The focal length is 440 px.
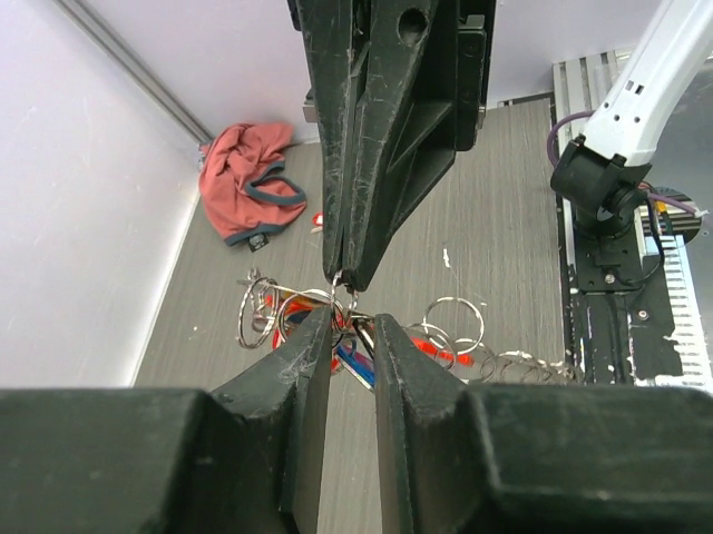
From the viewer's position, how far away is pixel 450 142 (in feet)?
0.58

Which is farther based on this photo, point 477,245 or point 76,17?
point 76,17

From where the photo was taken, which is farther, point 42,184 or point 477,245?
point 42,184

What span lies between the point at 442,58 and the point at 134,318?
32.16 inches

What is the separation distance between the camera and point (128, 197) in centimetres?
81.4

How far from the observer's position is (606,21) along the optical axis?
0.64 metres

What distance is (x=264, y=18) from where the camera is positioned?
70.7 cm

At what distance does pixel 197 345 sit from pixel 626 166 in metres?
0.67

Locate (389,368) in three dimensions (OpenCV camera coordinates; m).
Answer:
(0.007, 0.023, 0.099)

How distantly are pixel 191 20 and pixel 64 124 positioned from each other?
27.2 cm

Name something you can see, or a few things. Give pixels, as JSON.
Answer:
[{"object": "blue-headed key", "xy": [357, 361]}]

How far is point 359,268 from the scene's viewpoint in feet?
0.45

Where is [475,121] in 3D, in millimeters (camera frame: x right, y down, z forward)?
(47, -59, 173)

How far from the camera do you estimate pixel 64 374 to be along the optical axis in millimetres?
694

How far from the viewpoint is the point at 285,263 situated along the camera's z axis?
0.76m

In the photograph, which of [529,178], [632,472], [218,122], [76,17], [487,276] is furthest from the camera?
[218,122]

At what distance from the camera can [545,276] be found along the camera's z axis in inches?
22.27

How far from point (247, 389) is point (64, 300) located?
30.31 inches
